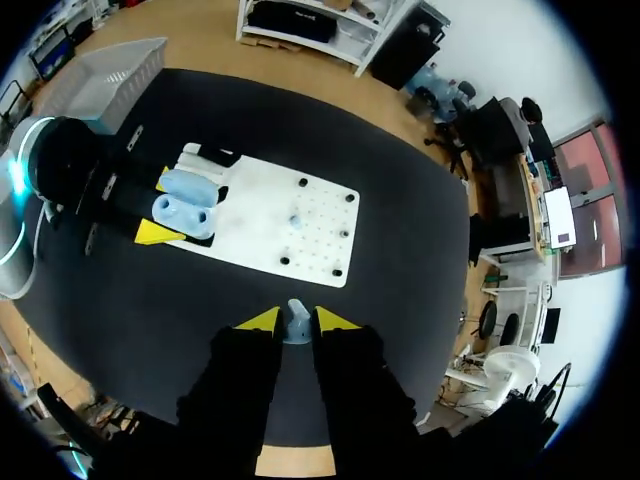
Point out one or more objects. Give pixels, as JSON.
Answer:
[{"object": "small blue earbud", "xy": [297, 324]}]

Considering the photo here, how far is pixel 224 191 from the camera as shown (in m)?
0.249

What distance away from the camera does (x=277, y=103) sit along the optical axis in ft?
1.119

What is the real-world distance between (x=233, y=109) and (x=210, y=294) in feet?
1.015

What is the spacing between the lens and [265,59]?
124.6 centimetres

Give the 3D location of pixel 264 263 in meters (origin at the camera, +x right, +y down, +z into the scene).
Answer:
(-0.057, 0.041, 0.286)

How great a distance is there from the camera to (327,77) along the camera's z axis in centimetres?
136.1

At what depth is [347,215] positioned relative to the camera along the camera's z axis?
33.5 centimetres

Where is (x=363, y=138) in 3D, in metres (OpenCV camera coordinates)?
(0.113, -0.189, 0.381)

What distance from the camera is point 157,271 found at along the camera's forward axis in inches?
9.57

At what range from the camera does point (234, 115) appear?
12.33 inches

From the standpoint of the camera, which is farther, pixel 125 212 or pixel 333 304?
pixel 333 304

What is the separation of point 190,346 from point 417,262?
0.417 meters

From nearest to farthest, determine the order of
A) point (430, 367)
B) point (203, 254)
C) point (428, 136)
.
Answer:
point (203, 254) < point (430, 367) < point (428, 136)

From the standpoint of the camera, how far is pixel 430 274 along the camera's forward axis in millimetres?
377

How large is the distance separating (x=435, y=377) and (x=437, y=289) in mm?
230

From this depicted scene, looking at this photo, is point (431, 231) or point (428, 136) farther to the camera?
point (428, 136)

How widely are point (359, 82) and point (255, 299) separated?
1896 mm
